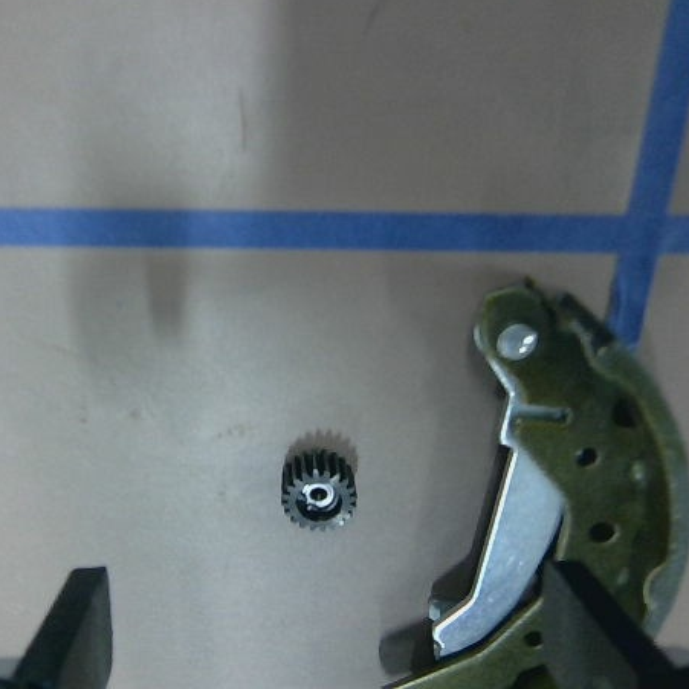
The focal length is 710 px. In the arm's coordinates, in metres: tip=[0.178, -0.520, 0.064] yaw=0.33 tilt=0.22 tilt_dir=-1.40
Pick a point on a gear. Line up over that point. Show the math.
Gear: at (318, 489)
Spot straight below the gripper: (316, 476)
Error right in the picture ≈ 0.001 m
Error up in the picture ≈ -0.006 m
Picture right, in the arm's axes = (cos(yaw), sin(yaw)) = (cos(0.33), sin(0.33)) = (0.946, 0.324)
Picture up, in the arm's axes = (-sin(yaw), cos(yaw)) = (-0.324, 0.946)
Move = error right × picture right + error up × picture up = 0.001 × (0.946, 0.324) + (-0.006) × (-0.324, 0.946) = (0.003, -0.005) m
Goal = tip + move = (0.178, -0.520) + (0.003, -0.005) = (0.181, -0.525) m
Distance to move = √(0.003² + (-0.005)²) = 0.006 m
Lined up to begin with (within 0.02 m)? 0.006 < 0.02, so yes
